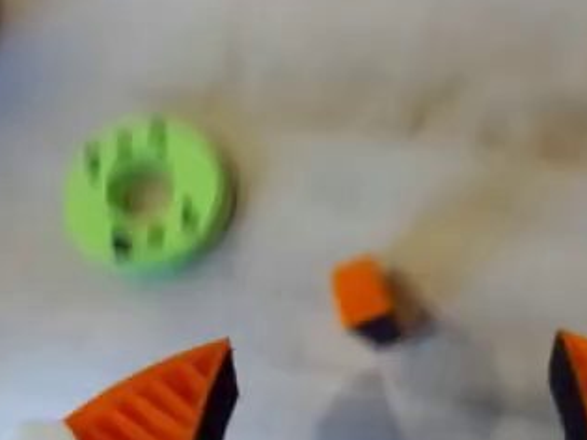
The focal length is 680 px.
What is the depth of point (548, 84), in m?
0.362
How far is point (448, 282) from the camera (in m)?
0.346
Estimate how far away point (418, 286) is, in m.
0.348
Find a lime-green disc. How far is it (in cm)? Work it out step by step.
Location: (150, 204)
Endpoints: (66, 194), (230, 194)
Size in the image = 230 - 66 = 164 px
Real size: about 8.9 cm
Distance = focal length * real size / size in the image = 680 * 8.9 / 164 = 36.9 cm
